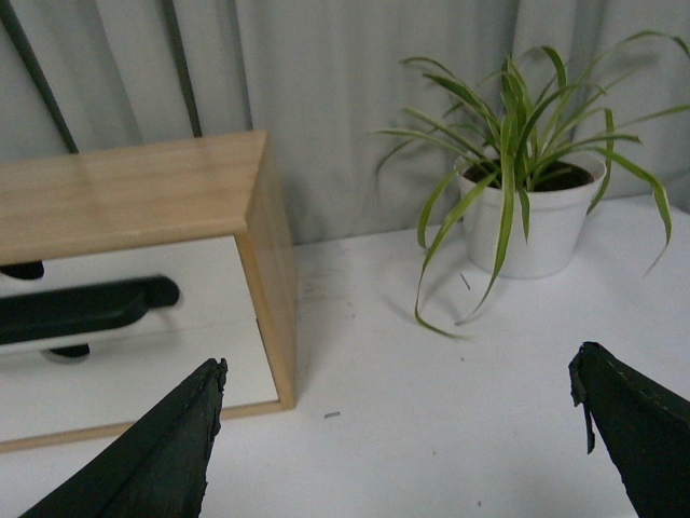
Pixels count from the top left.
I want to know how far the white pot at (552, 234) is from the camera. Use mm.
518mm

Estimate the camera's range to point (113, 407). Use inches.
15.5in

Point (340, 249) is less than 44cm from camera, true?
no

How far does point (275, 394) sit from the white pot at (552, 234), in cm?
37.2cm

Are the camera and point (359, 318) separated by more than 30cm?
yes

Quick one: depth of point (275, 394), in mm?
405mm

